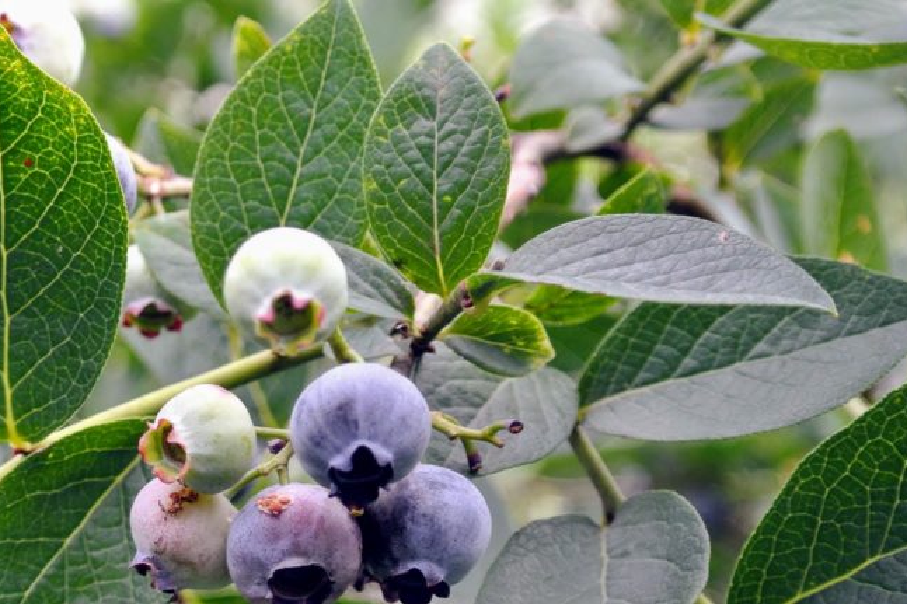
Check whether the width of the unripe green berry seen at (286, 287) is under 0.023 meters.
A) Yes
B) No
A
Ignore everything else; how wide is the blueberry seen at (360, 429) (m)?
0.014 meters
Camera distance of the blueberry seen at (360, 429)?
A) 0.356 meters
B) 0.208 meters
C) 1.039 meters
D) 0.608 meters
B
